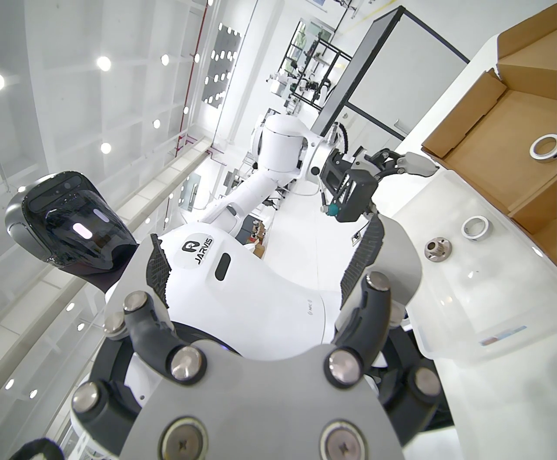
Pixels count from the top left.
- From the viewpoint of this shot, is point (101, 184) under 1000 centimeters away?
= Yes
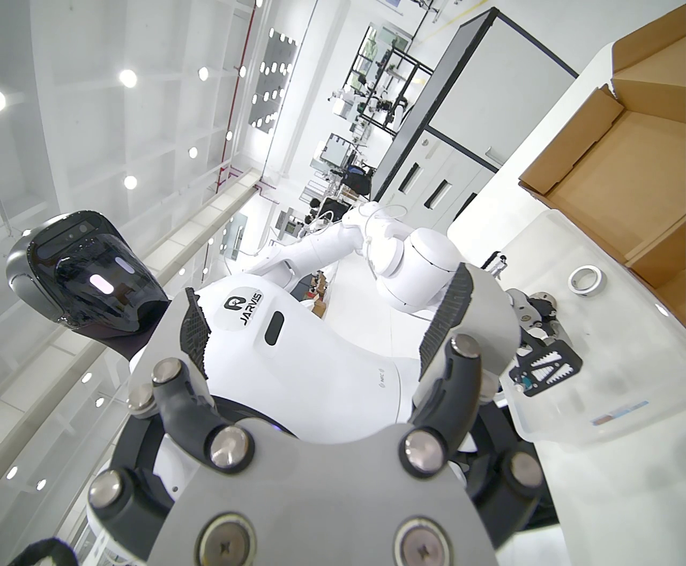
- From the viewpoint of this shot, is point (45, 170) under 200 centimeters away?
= No
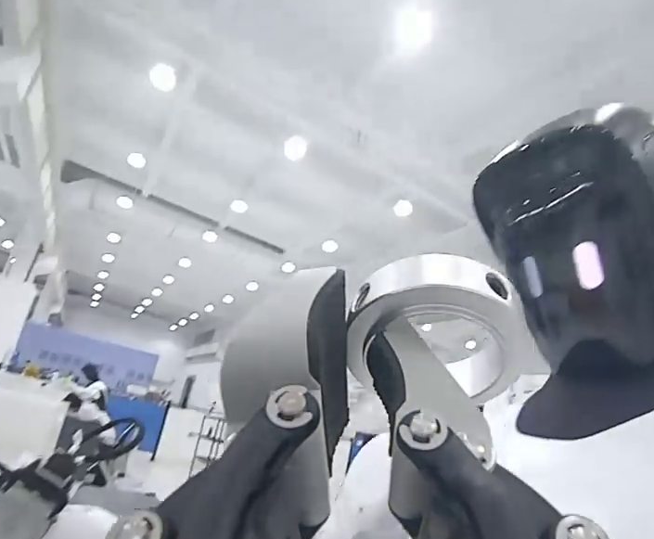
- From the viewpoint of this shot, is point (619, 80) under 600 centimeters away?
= Yes
